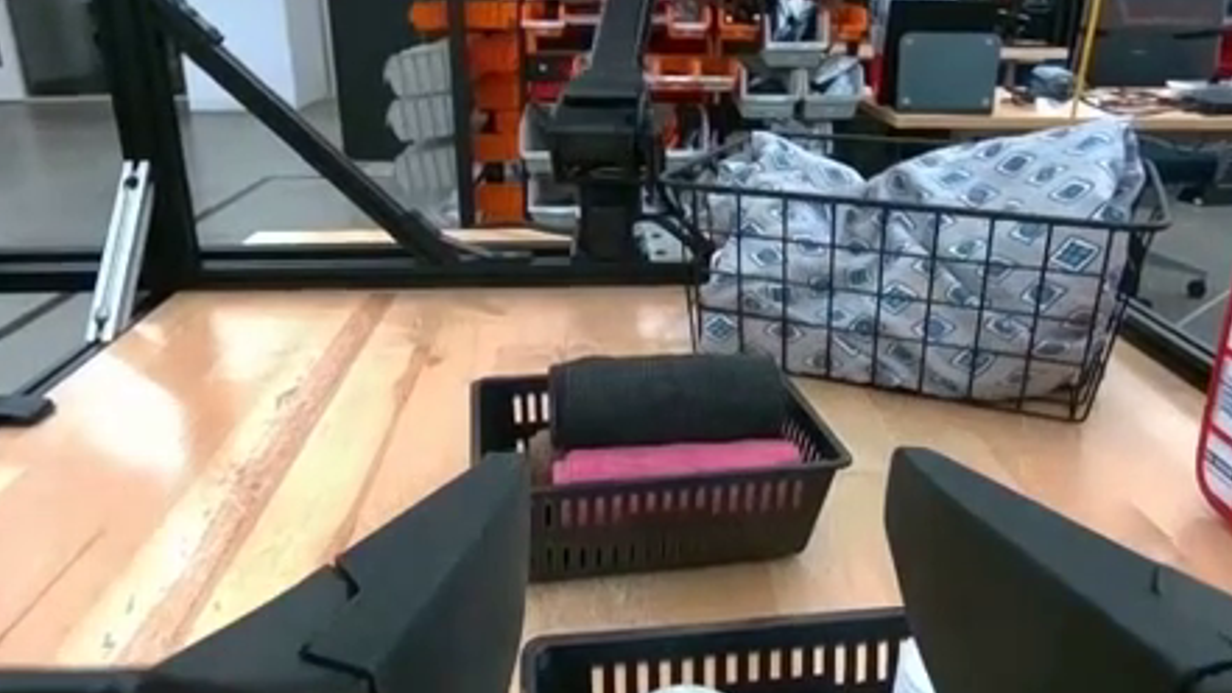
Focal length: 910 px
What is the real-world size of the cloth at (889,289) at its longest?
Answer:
Around 23.7 cm
